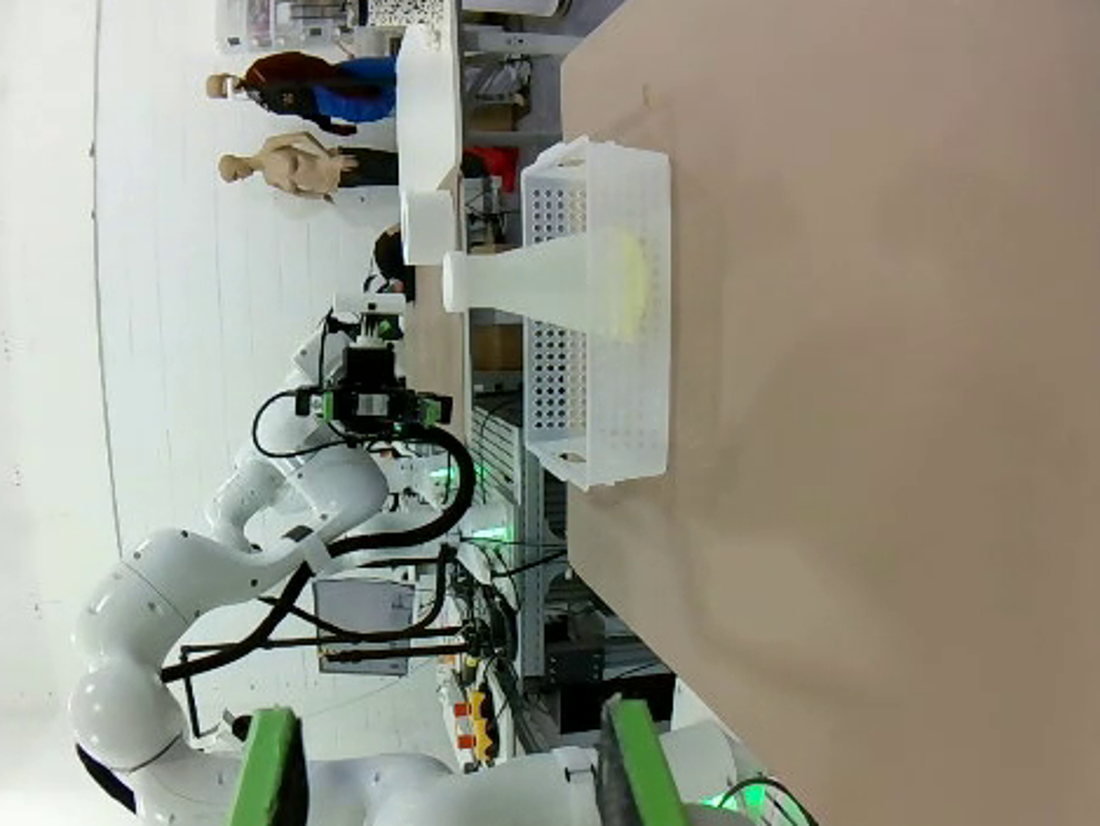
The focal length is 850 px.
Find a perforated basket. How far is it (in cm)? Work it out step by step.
Pixel: (596, 388)
Opposite edges: (596, 144), (596, 484)
Size in the image = 484 - 144 = 340 px
Physical size ≈ 27.2 cm
Distance from the camera = focal length · physical size / size in the image = 850 · 27.2 / 340 = 68.0 cm
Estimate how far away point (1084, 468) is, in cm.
26.2
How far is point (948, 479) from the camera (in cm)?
34.9
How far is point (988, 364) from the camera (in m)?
0.315
